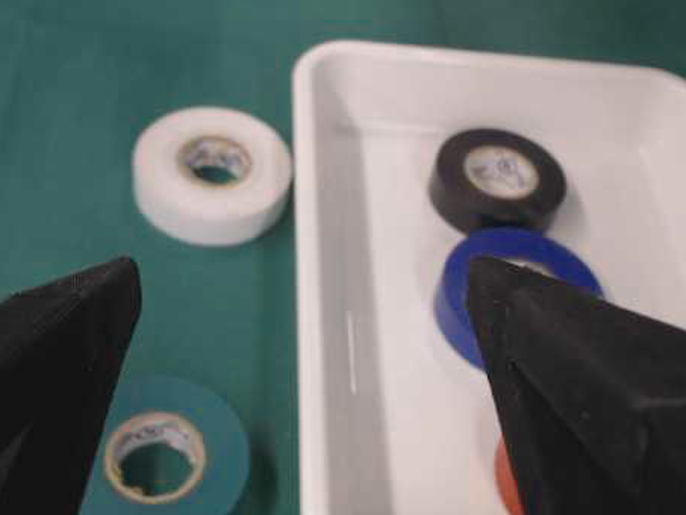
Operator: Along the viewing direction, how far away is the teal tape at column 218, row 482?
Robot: 363 millimetres
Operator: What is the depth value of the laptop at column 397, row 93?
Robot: I can't tell, because I don't see any laptop.
